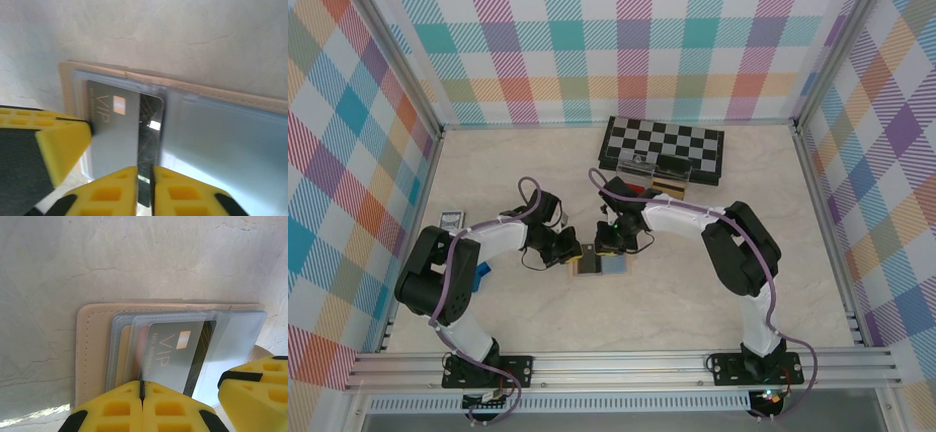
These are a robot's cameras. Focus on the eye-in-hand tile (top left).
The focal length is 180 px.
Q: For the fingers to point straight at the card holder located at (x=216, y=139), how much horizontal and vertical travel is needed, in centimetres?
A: Right 3.7 centimetres / up 1.8 centimetres.
